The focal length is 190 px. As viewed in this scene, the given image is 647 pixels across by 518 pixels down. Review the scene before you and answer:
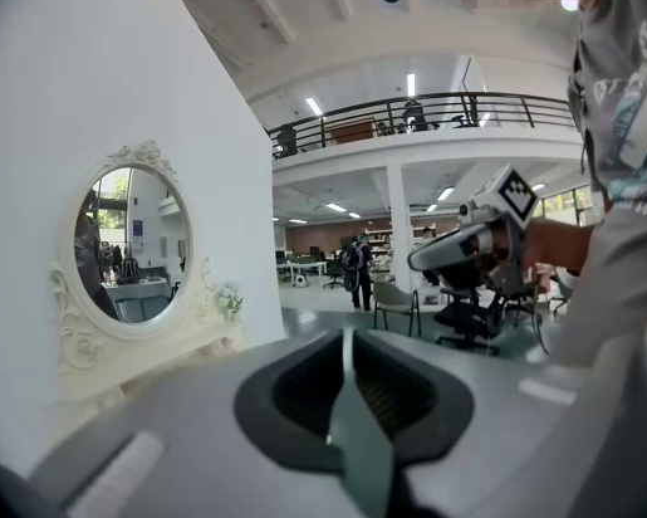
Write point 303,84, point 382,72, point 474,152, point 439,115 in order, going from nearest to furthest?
point 474,152 → point 439,115 → point 382,72 → point 303,84

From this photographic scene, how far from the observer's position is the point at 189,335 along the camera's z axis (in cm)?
71.9

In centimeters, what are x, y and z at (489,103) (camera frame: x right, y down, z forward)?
(296.4, -275.7, 197.9)

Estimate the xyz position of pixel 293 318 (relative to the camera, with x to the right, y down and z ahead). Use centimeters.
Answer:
(-55.4, 109.1, 341.7)

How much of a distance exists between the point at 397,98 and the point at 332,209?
10.136 ft

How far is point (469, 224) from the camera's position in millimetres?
211

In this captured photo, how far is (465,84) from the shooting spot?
268.3 centimetres

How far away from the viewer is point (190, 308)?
754 mm

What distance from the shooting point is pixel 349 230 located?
523.1cm

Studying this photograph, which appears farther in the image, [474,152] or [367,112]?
[367,112]

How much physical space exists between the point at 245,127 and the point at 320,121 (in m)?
2.983

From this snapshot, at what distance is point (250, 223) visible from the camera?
3.805 feet

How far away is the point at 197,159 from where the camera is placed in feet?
2.438

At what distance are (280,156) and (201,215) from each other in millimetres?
3521

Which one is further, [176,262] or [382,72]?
[382,72]

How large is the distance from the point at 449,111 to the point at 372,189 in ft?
7.789

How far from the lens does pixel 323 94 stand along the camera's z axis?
4.103m

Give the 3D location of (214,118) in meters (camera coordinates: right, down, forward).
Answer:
(-0.612, -0.736, 0.796)

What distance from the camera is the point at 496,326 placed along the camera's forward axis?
1.175m

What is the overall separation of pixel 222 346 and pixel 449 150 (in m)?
3.589

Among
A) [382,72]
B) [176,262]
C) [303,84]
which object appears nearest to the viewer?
[176,262]

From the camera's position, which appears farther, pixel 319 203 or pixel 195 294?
pixel 319 203

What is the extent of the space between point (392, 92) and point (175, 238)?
599.4cm
